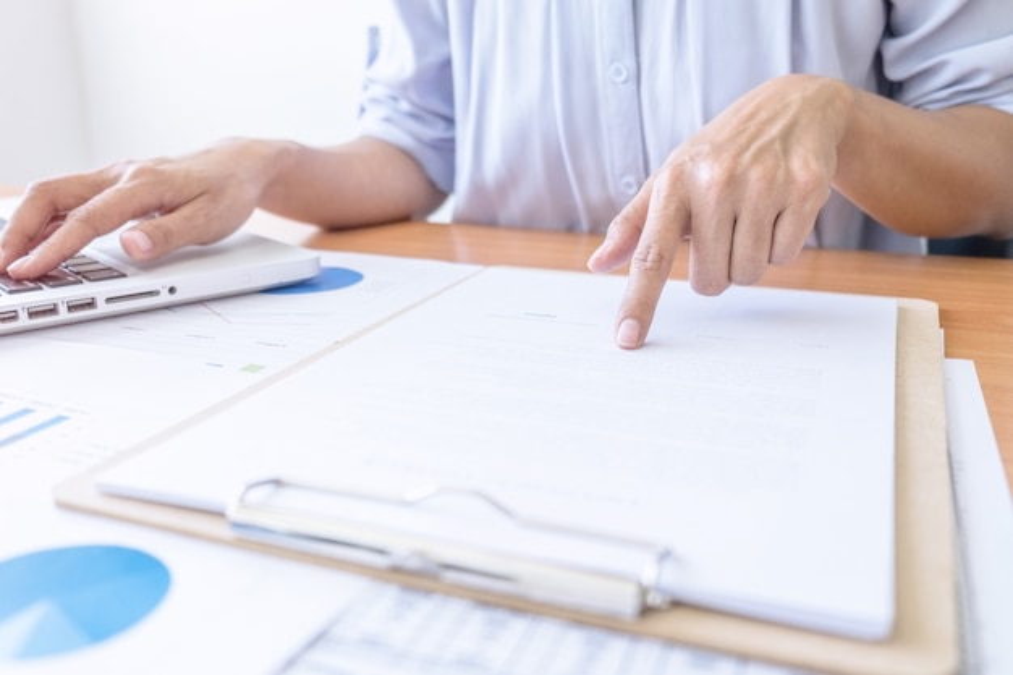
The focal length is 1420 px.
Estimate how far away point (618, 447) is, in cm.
39.0
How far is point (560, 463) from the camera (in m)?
0.382
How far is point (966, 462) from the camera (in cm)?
40.1
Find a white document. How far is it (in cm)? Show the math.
Location: (604, 431)
Endpoints: (112, 470), (889, 457)
Size in pixels = √((889 − 112)² + (470 − 457)²) = 777 px
True size ≈ 22.0 cm
Distance from the camera = focal length × true size / size in pixels = 1420 × 22.0 / 777 = 40.2 cm
